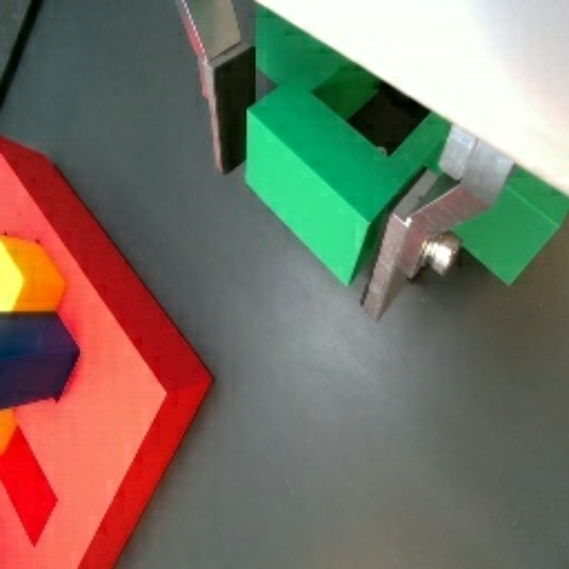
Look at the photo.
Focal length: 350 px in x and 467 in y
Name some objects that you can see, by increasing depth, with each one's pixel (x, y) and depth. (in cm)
- dark blue block: [38, 354], 20.0 cm
- red puzzle board: [136, 385], 20.6 cm
- yellow block: [30, 281], 20.8 cm

